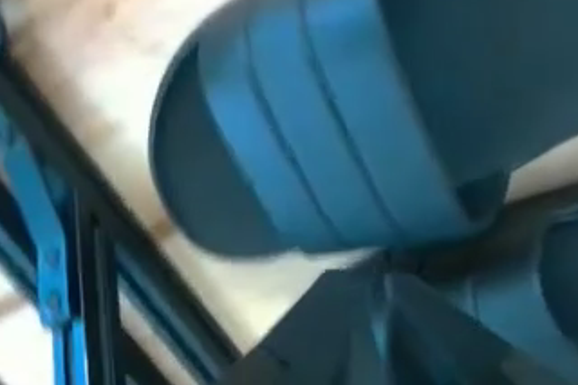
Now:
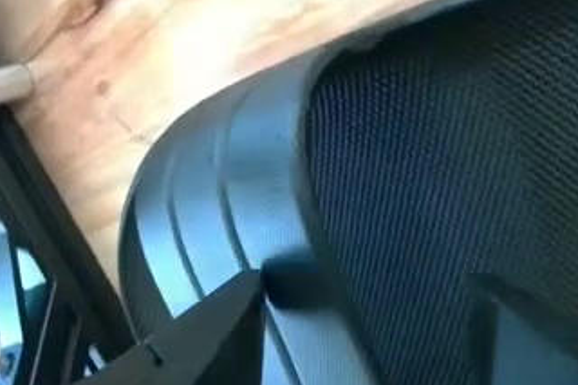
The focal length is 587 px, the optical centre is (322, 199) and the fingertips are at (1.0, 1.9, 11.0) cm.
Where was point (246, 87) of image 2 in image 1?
out of view
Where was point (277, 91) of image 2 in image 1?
out of view
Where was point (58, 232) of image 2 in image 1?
[68, 147]
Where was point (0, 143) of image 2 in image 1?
[5, 71]
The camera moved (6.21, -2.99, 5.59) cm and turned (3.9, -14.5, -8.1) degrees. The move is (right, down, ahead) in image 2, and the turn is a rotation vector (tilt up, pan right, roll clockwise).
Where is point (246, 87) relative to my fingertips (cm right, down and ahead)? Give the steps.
Same point in image 1: out of view, so can't triangulate
Estimated depth ~ 12.1 cm
Right of the camera = (x - centre x) * depth / focal length = (246 - 322) * 12.1 / 587 = -1.6 cm
Down from the camera = (y - centre y) * depth / focal length = (87 - 199) * 12.1 / 587 = -2.3 cm
From the fingertips = (right, down, depth) - fingertips = (-1.6, -2.3, 12.1) - (1.0, 1.9, 11.0) = (-2.6, -4.2, 1.1) cm
Is that point where the fingertips would close? no
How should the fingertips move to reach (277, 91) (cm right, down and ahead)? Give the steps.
Same point in image 1: out of view, so can't triangulate
Estimated depth ~ 10.8 cm
Right of the camera = (x - centre x) * depth / focal length = (277 - 322) * 10.8 / 587 = -0.8 cm
Down from the camera = (y - centre y) * depth / focal length = (91 - 199) * 10.8 / 587 = -2.0 cm
From the fingertips = (right, down, depth) - fingertips = (-0.8, -2.0, 10.8) - (1.0, 1.9, 11.0) = (-1.8, -3.9, -0.2) cm
Is that point where the fingertips would close? no
